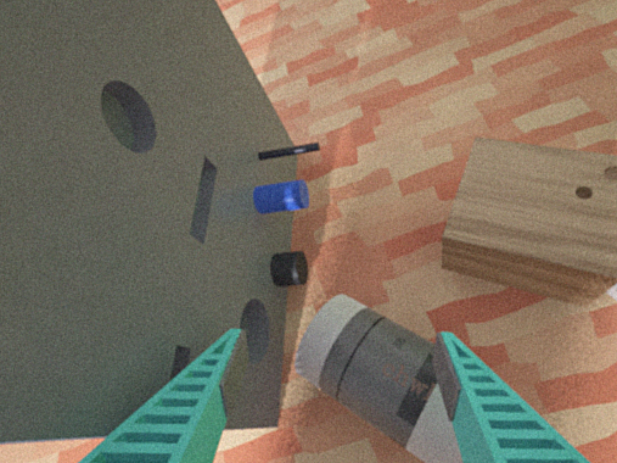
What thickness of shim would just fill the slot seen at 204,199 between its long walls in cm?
1 centimeter
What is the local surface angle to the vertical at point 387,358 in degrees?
78°
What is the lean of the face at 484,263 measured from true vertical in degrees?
0°
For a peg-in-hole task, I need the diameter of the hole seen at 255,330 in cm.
3 centimeters
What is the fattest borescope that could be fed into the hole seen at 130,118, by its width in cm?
2 centimeters
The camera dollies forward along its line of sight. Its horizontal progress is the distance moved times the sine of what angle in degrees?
34°
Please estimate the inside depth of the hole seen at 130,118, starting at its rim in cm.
1 centimeter
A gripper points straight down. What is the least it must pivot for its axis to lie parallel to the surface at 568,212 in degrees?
90°
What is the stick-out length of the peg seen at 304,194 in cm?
3 centimeters
